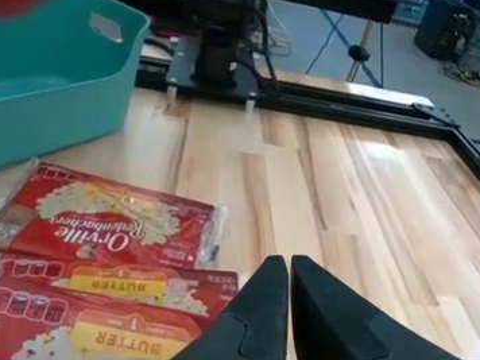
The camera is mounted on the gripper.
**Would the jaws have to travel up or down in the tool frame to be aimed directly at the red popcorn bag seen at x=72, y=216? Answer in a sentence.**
To aim directly at the red popcorn bag seen at x=72, y=216, the end effector must shift, in its own frame, down.

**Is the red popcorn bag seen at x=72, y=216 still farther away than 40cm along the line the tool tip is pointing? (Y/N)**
N

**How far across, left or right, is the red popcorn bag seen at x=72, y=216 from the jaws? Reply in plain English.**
Roughly 15cm to the left for the red popcorn bag seen at x=72, y=216.

